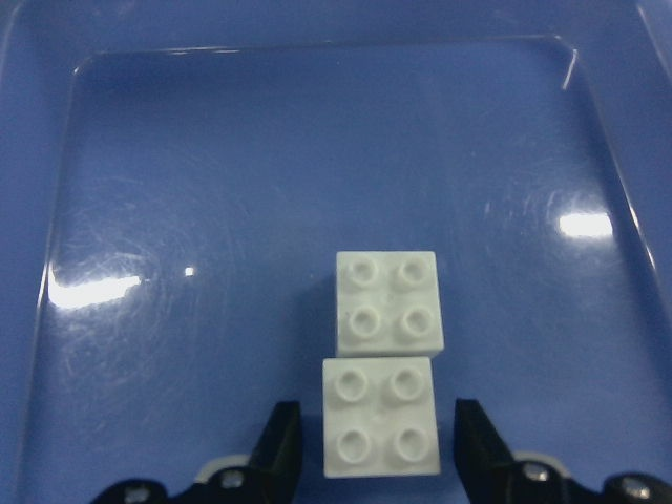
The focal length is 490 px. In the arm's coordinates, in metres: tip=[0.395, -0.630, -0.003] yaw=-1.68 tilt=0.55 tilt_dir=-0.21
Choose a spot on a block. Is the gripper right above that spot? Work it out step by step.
Block: at (379, 399)
Where the gripper would land: (374, 427)
Offset right in the image ≈ -0.002 m
Offset up in the image ≈ 0.006 m
Image right, in the arm's axes = (cos(yaw), sin(yaw)) = (cos(-1.68), sin(-1.68)) = (-0.109, -0.994)
Image up, in the arm's axes = (-sin(yaw), cos(yaw)) = (0.994, -0.109)
Move = offset right × image right + offset up × image up = -0.002 × (-0.109, -0.994) + 0.006 × (0.994, -0.109) = (0.006, 0.001) m
Target = tip + move = (0.395, -0.630) + (0.006, 0.001) = (0.401, -0.629) m
Distance to move = √(0.006² + 0.001²) = 0.006 m
Lined up (within 0.02 m)? 0.006 < 0.02, so yes
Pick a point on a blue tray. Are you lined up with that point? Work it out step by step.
Blue tray: at (196, 149)
Where the gripper would land: (374, 427)
Offset right in the image ≈ -0.067 m
Offset up in the image ≈ 0.103 m
Image right, in the arm's axes = (cos(yaw), sin(yaw)) = (cos(-1.68), sin(-1.68)) = (-0.109, -0.994)
Image up, in the arm's axes = (-sin(yaw), cos(yaw)) = (0.994, -0.109)
Move = offset right × image right + offset up × image up = -0.067 × (-0.109, -0.994) + 0.103 × (0.994, -0.109) = (0.110, 0.055) m
Target = tip + move = (0.395, -0.630) + (0.110, 0.055) = (0.505, -0.575) m
Distance to move = √(0.110² + 0.055²) = 0.123 m
Lined up (within 0.02 m)? 0.123 ≥ 0.02, so no
